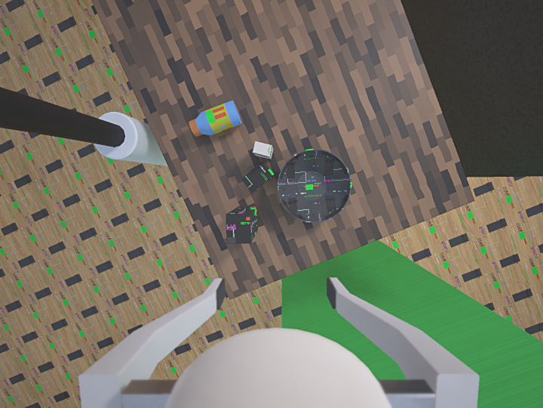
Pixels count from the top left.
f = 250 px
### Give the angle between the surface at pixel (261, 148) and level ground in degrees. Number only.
0

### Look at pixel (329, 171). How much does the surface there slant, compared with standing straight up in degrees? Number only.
49

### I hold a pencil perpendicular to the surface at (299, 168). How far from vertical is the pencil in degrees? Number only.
42

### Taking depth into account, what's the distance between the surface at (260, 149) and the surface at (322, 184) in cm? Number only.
14.3

